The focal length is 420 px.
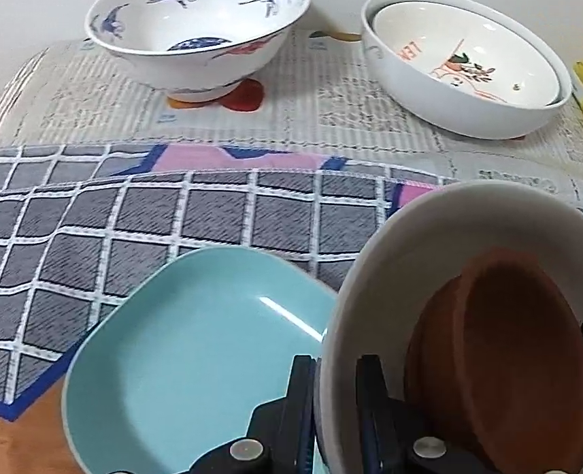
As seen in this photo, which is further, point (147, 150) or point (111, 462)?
point (147, 150)

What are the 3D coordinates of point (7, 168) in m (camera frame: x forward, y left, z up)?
(0.284, 0.235, 0.059)

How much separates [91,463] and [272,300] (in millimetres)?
123

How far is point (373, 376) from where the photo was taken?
0.093 meters

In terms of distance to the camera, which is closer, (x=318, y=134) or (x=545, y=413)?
(x=545, y=413)

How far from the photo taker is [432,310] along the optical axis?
9.8cm

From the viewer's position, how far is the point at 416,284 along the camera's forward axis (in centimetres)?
11.5

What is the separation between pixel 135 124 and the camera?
31.7 cm

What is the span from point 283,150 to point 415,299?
0.695ft

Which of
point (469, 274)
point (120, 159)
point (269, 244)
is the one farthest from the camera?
point (120, 159)

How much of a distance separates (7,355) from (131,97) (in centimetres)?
23.8

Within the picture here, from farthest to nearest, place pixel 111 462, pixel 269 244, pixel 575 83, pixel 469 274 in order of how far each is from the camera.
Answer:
pixel 575 83
pixel 269 244
pixel 111 462
pixel 469 274

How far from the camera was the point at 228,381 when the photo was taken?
20.1 centimetres

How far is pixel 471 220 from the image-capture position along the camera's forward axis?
117 mm

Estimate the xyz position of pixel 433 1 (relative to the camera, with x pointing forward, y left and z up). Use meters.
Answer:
(0.363, -0.138, 0.245)

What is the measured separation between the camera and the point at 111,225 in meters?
0.241

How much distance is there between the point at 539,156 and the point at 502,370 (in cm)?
29.1

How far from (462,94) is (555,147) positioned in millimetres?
158

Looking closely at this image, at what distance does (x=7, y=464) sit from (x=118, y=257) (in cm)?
13.9

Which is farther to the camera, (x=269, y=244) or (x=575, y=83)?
(x=575, y=83)

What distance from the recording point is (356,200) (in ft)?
0.886

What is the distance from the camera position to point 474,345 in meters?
0.112

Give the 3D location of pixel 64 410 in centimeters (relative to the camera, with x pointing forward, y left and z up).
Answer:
(15.4, 10.2, -7.3)
